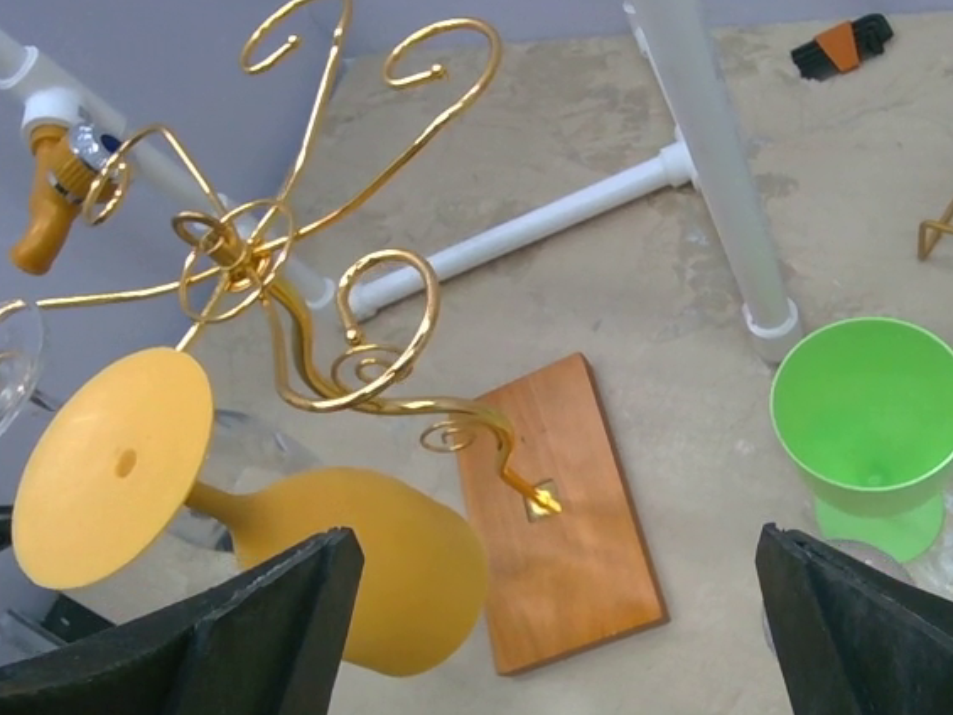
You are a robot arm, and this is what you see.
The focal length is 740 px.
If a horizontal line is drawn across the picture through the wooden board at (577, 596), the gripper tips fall above it.
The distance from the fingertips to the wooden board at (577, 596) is 35 centimeters.
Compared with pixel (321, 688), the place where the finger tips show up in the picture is higher.
